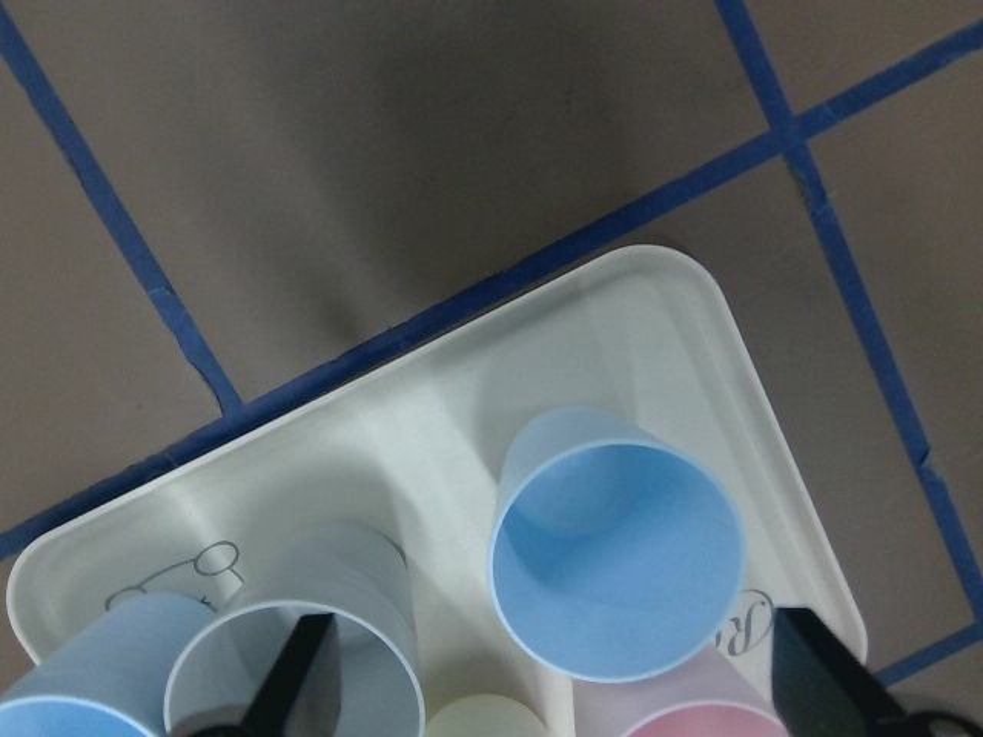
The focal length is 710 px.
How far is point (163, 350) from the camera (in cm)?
27.5
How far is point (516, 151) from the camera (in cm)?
26.9
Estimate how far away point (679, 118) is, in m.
0.271
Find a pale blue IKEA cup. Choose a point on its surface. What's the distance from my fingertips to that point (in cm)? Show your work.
Where the fingertips would meet: pixel (551, 626), depth ≈ 16.0 cm
Pale blue IKEA cup: pixel (616, 559), depth ≈ 26.8 cm
Forward = object depth - fingertip depth = 26.8 - 16.0 = 10.8 cm
Right of the fingertips ≈ 3.3 cm
Down from the fingertips ≈ 1.3 cm
Straight-line distance = sqrt(forward^2 + right^2 + down^2) = sqrt(10.8^2 + 3.3^2 + 1.3^2) = 11.4 cm
